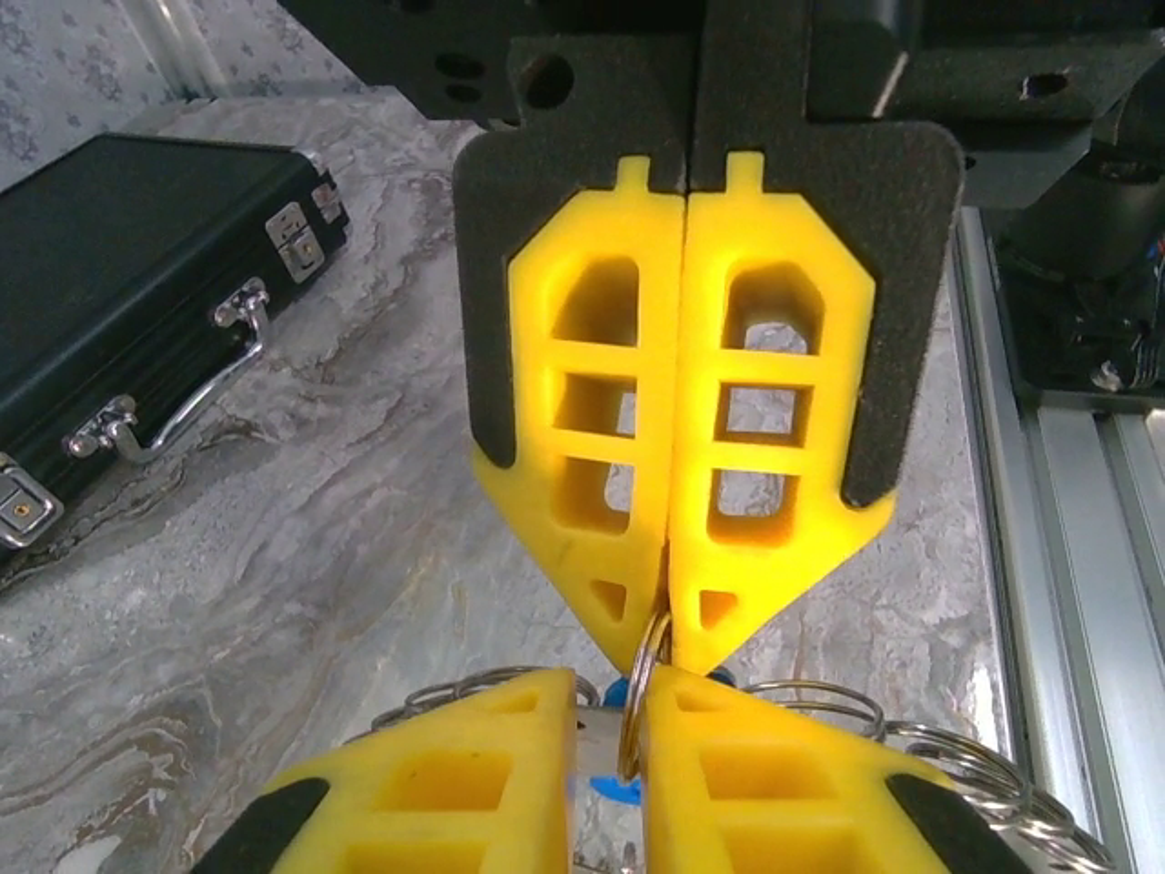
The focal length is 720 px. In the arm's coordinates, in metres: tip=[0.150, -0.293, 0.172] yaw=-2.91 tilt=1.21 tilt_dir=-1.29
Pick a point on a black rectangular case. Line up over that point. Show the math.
Black rectangular case: at (151, 250)
Going straight down, the gripper lands at: (605, 717)
Error right in the picture ~ -0.244 m
Error up in the picture ~ 0.281 m
Picture right, in the arm's axes = (cos(yaw), sin(yaw)) = (cos(-2.91), sin(-2.91)) = (-0.973, -0.230)
Picture up, in the arm's axes = (-sin(yaw), cos(yaw)) = (0.230, -0.973)
Move = error right * picture right + error up * picture up = -0.244 * (-0.973, -0.230) + 0.281 * (0.230, -0.973) = (0.302, -0.217) m
Goal = tip + move = (0.150, -0.293) + (0.302, -0.217) = (0.452, -0.510) m
Length of the move = sqrt(0.302**2 + (-0.217)**2) = 0.372 m
Lined up before moving (within 0.02 m)? 0.372 >= 0.02, so no
